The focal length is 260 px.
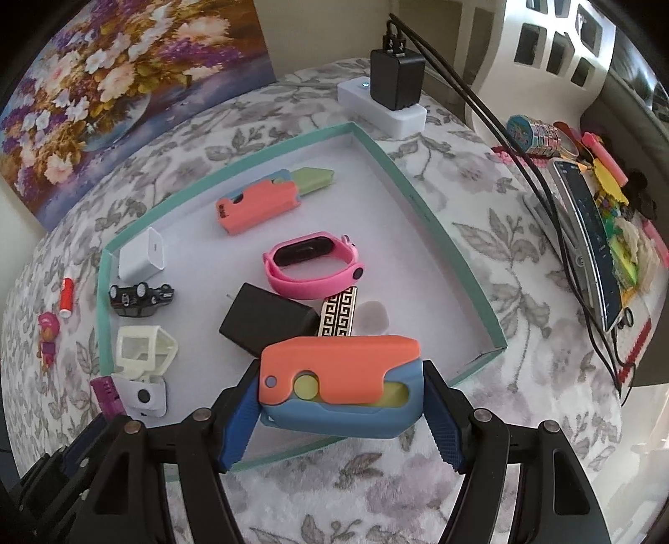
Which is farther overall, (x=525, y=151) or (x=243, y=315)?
(x=525, y=151)

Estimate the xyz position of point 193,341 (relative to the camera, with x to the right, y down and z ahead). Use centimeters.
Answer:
(-11.2, 3.6, 17.3)

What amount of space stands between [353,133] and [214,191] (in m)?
0.143

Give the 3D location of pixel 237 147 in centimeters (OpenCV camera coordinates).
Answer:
(-11.9, -17.2, 24.7)

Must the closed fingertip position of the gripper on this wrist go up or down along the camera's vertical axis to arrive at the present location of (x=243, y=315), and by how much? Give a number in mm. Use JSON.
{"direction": "up", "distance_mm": 24}

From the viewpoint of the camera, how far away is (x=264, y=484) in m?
0.138

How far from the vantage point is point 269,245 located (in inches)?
7.66

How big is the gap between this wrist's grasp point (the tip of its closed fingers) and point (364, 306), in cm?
5.6

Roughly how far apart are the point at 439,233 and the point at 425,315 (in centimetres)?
5.8

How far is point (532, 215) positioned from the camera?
194mm

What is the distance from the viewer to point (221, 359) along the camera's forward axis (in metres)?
0.168

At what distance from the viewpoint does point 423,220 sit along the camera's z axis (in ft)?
0.582

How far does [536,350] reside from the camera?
0.154 metres

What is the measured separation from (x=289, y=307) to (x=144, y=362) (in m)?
0.117

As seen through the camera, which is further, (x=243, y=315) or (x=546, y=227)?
(x=546, y=227)

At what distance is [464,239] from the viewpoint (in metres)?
0.189

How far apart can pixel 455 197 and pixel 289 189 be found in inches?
5.71

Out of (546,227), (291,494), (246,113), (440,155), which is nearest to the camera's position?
(291,494)

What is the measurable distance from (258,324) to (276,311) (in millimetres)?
13

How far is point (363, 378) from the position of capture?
100mm

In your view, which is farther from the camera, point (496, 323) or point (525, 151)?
point (525, 151)

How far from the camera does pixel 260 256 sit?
0.192 metres

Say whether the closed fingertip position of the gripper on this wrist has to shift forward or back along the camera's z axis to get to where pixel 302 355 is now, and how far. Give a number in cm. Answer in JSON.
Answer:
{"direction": "back", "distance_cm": 2.5}

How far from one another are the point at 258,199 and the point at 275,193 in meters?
0.015

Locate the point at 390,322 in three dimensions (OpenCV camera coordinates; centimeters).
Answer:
(3.4, 1.8, 16.9)

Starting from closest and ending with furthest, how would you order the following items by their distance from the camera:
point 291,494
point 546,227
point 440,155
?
1. point 291,494
2. point 546,227
3. point 440,155

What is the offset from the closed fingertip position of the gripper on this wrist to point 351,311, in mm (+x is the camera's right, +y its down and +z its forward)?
(6, -26, 28)
